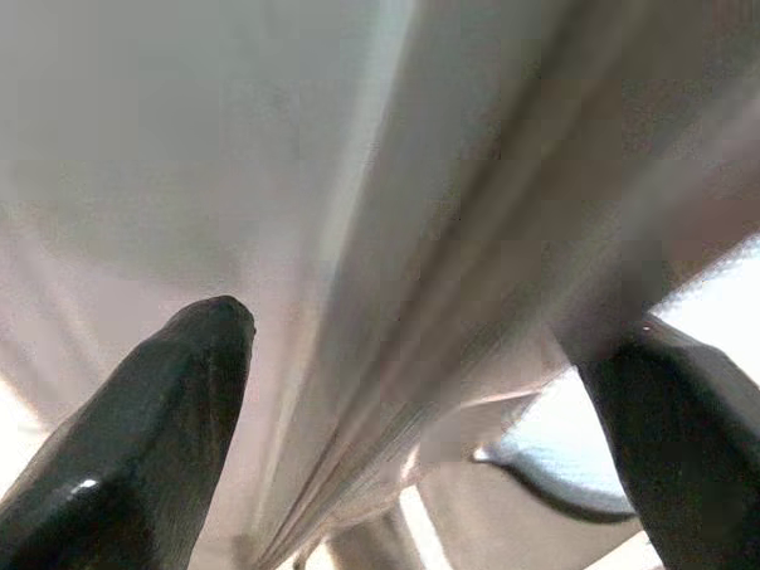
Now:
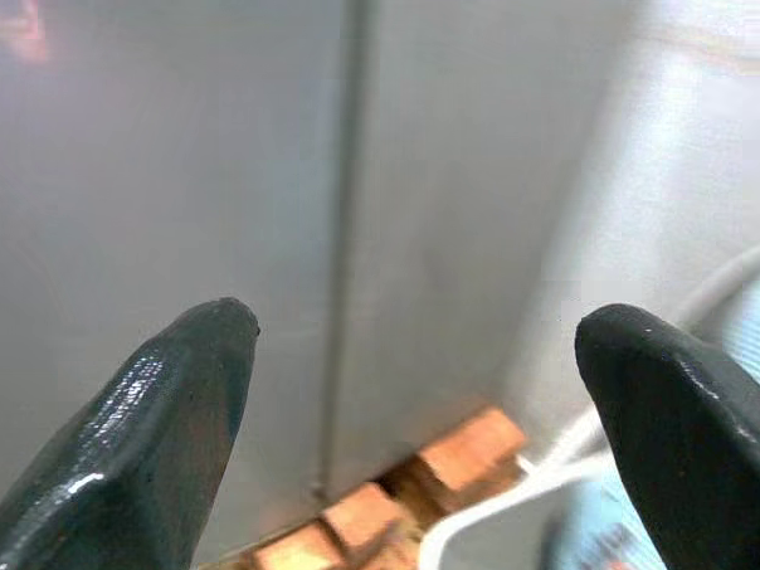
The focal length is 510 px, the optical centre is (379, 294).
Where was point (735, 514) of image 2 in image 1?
on the gripper
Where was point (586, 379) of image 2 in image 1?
on the gripper
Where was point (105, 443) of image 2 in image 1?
on the gripper
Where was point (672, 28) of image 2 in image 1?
out of view
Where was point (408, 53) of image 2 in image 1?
out of view
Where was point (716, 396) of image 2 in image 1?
on the gripper
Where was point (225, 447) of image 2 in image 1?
on the gripper
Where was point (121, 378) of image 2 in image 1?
on the gripper
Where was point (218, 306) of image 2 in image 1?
on the gripper
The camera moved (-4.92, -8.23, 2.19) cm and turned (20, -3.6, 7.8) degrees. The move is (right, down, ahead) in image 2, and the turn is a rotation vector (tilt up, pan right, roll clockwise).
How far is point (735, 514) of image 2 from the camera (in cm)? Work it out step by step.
Same point in image 1: it moves with the camera, so can't triangulate
Estimated depth ≈ 6.2 cm
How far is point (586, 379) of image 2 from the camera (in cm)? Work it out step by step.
Same point in image 1: it moves with the camera, so can't triangulate
Estimated depth ≈ 9.9 cm
